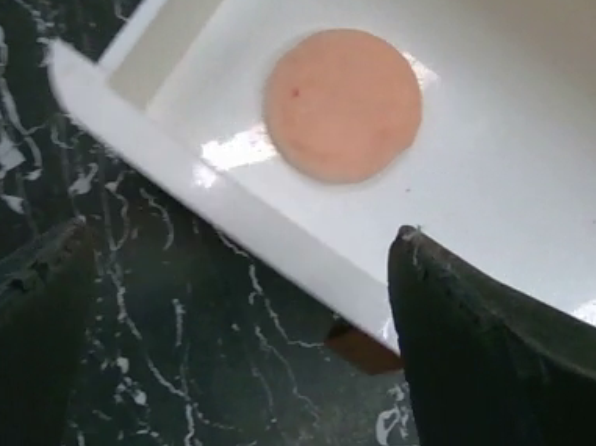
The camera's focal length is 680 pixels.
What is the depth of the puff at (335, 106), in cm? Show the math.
Physical size ≈ 6.1 cm
Edges: (263, 106), (421, 106)
Size in the image = 421 − 263 = 158 px
Depth = focal length × physical size ÷ size in the image = 680 × 6.1 ÷ 158 = 26.3 cm
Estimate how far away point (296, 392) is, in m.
0.405
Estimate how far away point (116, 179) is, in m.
0.416
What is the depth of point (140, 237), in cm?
41.2
